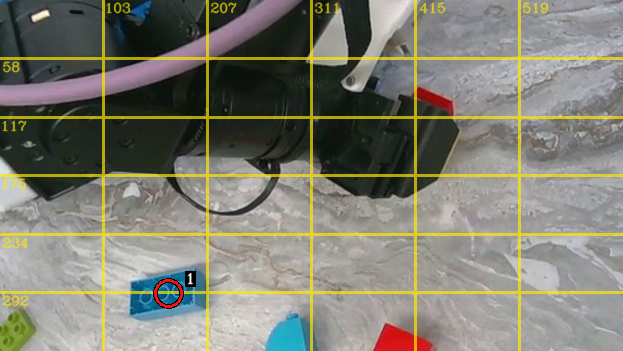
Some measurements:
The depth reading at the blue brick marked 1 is 407 mm.
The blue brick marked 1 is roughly 35 mm across.
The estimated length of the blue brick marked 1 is 68 mm.
